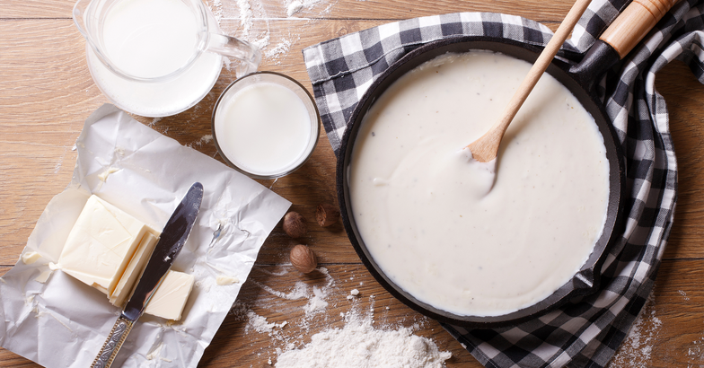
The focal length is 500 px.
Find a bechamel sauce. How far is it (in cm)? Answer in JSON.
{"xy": [457, 198], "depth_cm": 39.4}
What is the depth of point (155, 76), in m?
0.42
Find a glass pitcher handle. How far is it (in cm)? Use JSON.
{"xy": [236, 52], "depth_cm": 42.2}
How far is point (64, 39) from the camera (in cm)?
46.3
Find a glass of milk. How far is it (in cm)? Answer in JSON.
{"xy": [266, 125], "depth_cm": 44.2}
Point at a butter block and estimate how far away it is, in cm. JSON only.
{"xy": [101, 244], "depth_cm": 42.8}
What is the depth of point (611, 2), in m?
0.44
